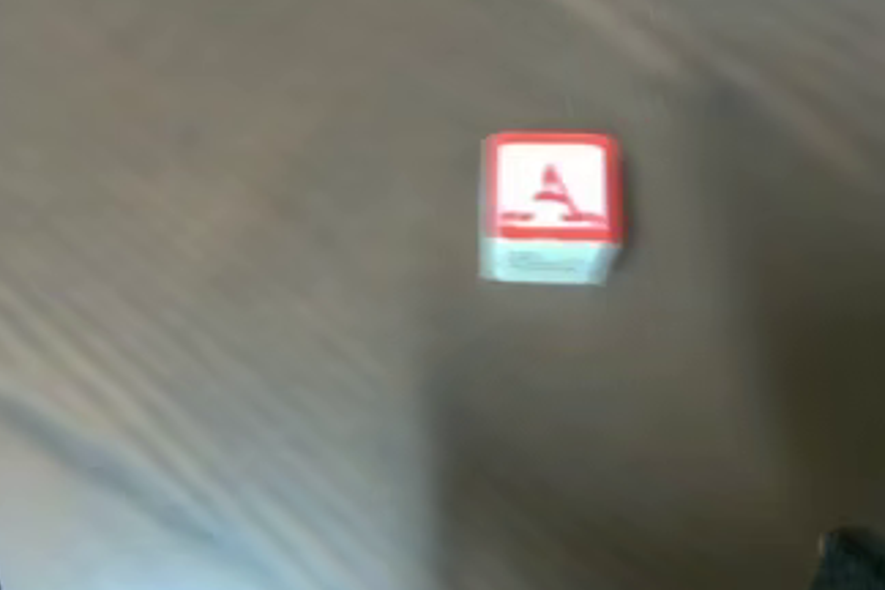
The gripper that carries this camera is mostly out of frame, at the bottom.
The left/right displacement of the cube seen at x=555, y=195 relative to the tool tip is 0.041 m to the right.
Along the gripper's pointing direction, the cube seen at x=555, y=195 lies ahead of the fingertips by 0.137 m.
